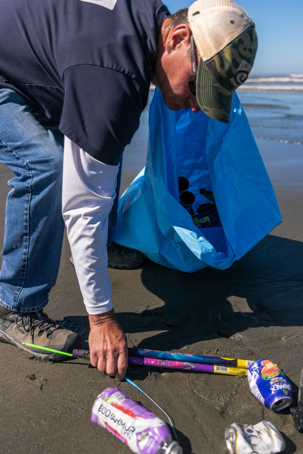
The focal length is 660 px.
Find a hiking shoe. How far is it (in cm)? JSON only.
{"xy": [121, 258], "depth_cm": 237.5}
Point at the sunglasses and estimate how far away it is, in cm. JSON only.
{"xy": [193, 66], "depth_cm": 157.0}
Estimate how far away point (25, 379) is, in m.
1.801
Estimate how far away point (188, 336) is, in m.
1.974
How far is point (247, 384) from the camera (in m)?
1.770
